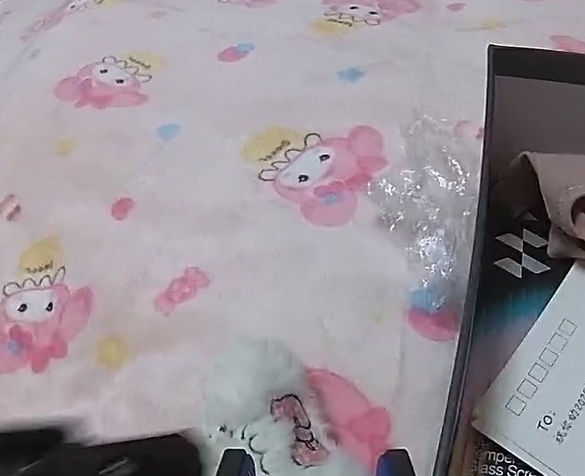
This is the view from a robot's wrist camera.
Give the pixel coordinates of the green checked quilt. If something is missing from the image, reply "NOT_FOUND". NOT_FOUND
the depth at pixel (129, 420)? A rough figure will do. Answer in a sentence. The depth is 244 mm.
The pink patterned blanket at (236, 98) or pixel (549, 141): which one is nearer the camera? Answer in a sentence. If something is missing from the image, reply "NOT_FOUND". That's pixel (549, 141).
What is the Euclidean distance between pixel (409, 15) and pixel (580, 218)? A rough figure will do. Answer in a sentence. My estimate is 302 mm.
